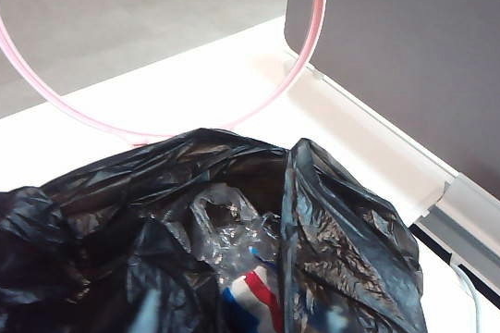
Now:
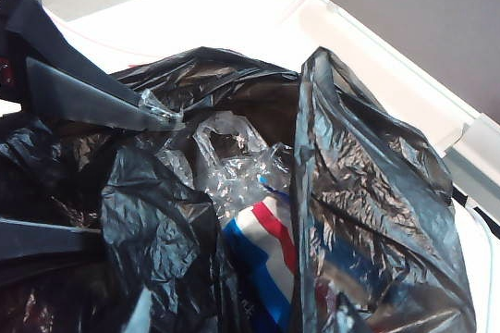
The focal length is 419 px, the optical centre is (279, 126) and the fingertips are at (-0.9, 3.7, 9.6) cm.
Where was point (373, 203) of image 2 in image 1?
[347, 272]
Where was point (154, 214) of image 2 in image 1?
[168, 281]
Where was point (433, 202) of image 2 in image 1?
[398, 269]
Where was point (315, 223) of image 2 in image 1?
[299, 290]
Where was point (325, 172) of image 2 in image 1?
[307, 245]
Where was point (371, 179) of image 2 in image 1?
[345, 251]
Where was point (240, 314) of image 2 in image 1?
out of view
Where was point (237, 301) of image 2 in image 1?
out of view
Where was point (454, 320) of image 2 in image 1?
out of view
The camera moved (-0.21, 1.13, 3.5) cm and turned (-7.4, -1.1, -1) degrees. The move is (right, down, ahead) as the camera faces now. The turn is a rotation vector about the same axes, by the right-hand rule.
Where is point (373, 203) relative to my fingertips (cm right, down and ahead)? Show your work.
Match in image 1: (347, 272)
Lens distortion: small
Without the rotation = (347, 272) rotated by (7.4, 1.1, 1) degrees = (351, 215)
Shift in x = 351 − 373 = -22 px
Pixels from centre = 351 − 279 = 72 px
Depth = (focal length × move right − pixels from centre × move ahead) / shift = (419 × (-0.21) − 72 × 3.5) / (-22) = (-87.99 − 252) / (-22) = -339.99 / (-22) = 15.5 cm
Right of the camera = (x − centre x) × depth / focal length = (373 − 279) × 15.5 / 419 = 3.5 cm
Down from the camera = (y − centre y) × depth / focal length = (203 − 126) × 15.5 / 419 = 2.8 cm
From the fingertips = (right, down, depth) − fingertips = (3.5, 2.8, 15.5) − (-0.9, 3.7, 9.6) = (4.4, -0.9, 5.9) cm
Is that point where the fingertips would close? no
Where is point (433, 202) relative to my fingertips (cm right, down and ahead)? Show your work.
Match in image 1: (398, 269)
Lens distortion: small
Without the rotation = (398, 269) rotated by (7.4, 1.1, 1) degrees = (400, 213)
Shift in x = 400 − 433 = -33 px
Pixels from centre = 400 − 279 = 121 px
Depth = (focal length × move right − pixels from centre × move ahead) / shift = (419 × (-0.21) − 121 × 3.5) / (-33) = (-87.99 − 423.5) / (-33) = -511.49 / (-33) = 15.5 cm
Right of the camera = (x − centre x) × depth / focal length = (433 − 279) × 15.5 / 419 = 5.7 cm
Down from the camera = (y − centre y) × depth / focal length = (202 − 126) × 15.5 / 419 = 2.8 cm
From the fingertips = (right, down, depth) − fingertips = (5.7, 2.8, 15.5) − (-0.9, 3.7, 9.6) = (6.6, -0.9, 5.9) cm
Is that point where the fingertips would close? no
